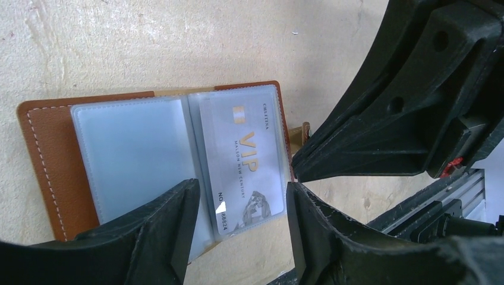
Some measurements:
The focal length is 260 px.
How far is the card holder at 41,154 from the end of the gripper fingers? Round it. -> 10cm
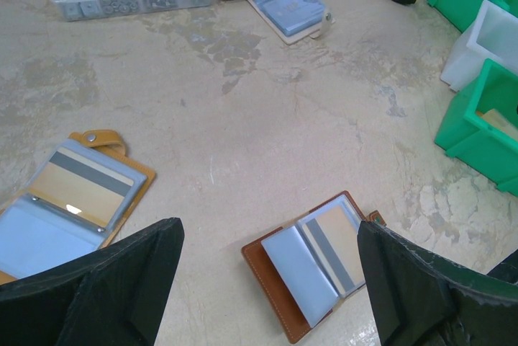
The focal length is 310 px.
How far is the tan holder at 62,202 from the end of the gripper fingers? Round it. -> 27cm
